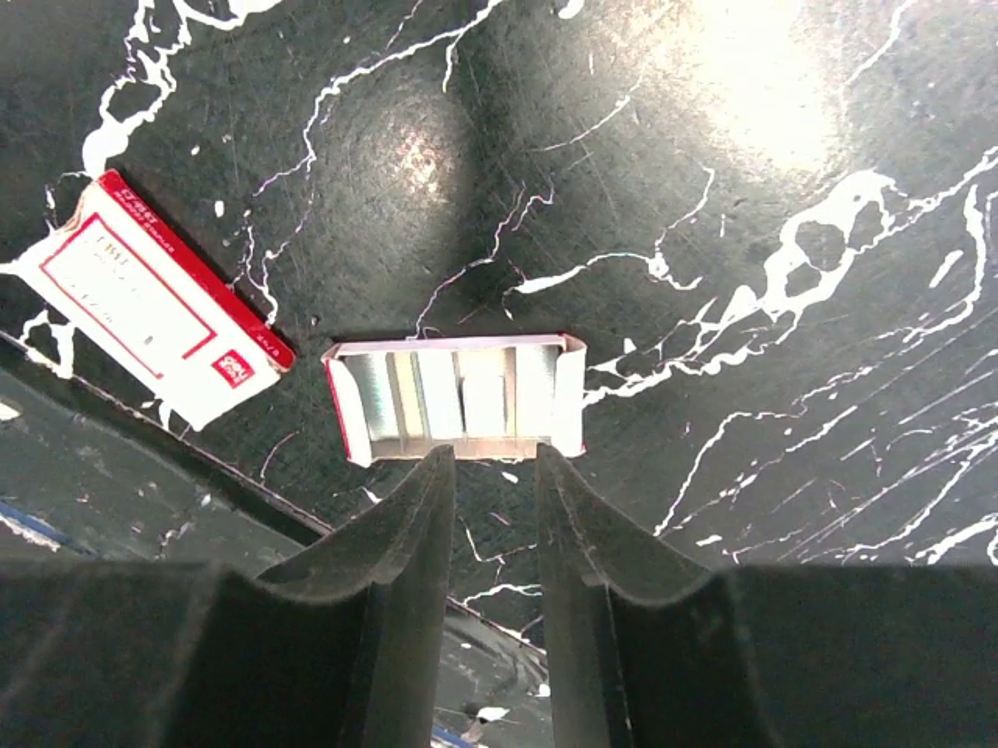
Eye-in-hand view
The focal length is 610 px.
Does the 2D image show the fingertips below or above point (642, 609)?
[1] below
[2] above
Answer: 2
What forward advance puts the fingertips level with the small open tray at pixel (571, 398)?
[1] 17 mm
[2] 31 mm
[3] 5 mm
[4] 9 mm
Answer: 2
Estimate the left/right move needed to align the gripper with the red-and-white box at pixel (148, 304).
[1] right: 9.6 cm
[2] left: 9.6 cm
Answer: 2
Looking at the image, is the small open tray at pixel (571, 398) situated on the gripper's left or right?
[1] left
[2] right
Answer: 2
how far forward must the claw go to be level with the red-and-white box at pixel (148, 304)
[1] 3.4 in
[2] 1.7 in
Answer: 2
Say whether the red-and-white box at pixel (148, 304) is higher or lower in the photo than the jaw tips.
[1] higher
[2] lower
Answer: 1
